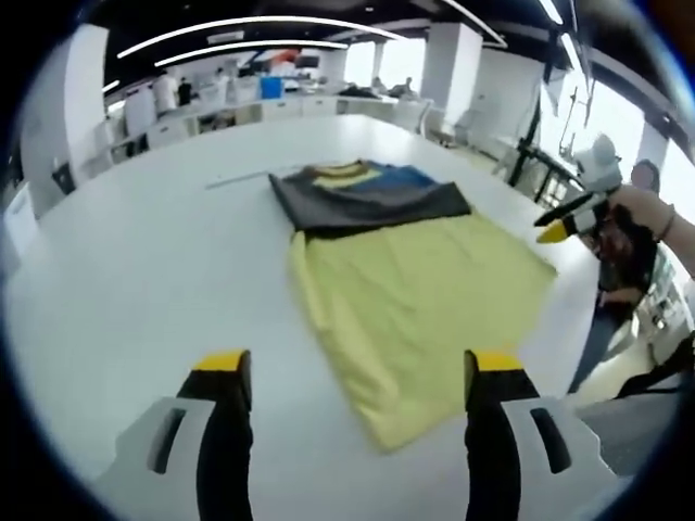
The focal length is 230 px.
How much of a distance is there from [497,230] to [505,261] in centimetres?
8.3

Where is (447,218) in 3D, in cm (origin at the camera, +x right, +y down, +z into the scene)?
(14.5, -5.9, 34.2)

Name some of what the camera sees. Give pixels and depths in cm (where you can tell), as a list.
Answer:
- garment (418, 293): 22.6 cm
- white table (130, 282)
- thin pale strip (241, 179): 38.0 cm

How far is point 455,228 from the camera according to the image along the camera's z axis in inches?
12.80

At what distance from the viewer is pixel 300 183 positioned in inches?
14.37

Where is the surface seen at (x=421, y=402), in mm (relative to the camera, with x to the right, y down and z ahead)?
(50, 111, 145)

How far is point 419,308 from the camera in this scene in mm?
213

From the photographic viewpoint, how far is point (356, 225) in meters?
0.285

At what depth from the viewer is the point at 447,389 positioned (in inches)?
6.04

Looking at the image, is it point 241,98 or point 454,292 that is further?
point 241,98

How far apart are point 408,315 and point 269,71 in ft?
21.021

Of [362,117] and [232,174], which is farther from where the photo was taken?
[362,117]

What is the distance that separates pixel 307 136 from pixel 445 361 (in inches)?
26.74

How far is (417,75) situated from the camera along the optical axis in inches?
149.69

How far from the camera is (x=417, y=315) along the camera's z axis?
206 mm

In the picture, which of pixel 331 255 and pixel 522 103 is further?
pixel 522 103

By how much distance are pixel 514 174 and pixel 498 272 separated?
2.324 feet

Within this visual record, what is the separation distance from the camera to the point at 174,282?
0.195 metres
